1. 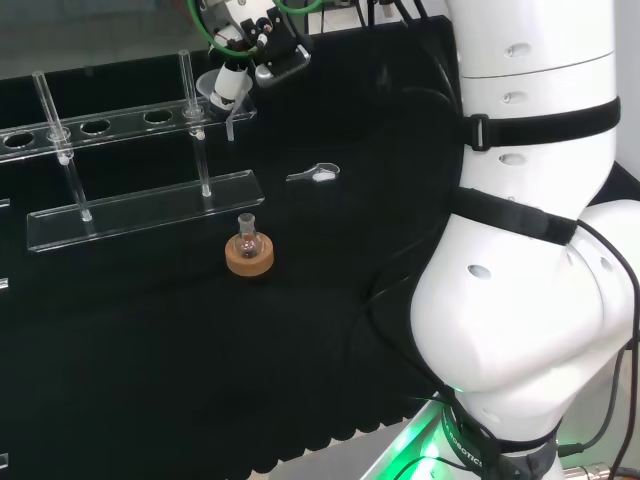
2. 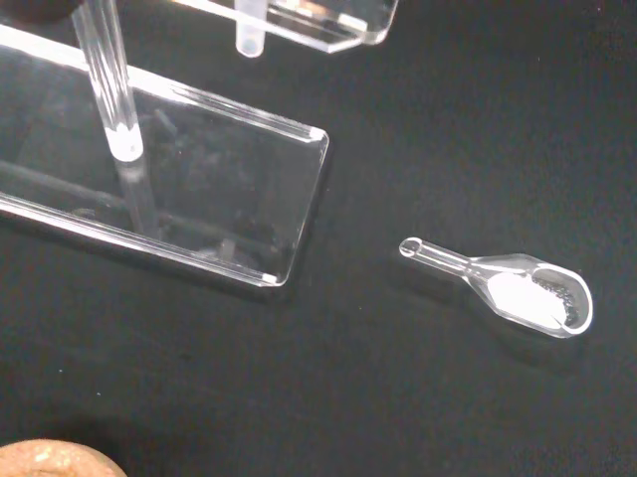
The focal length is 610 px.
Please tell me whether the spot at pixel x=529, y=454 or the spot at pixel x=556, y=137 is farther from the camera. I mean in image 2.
The spot at pixel x=556, y=137 is the more distant one.
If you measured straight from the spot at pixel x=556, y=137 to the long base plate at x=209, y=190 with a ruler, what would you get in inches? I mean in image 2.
Just about 8.5 inches.
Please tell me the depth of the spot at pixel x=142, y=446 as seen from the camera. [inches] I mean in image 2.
Depth: 10.8 inches.
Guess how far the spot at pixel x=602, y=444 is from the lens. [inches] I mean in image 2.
The spot at pixel x=602, y=444 sits about 12.4 inches away.
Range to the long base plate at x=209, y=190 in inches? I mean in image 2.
The long base plate at x=209, y=190 sits about 12.7 inches away.
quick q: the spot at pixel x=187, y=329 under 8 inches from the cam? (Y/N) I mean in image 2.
N.
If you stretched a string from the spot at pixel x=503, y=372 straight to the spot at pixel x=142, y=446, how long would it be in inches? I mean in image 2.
Around 7.2 inches.
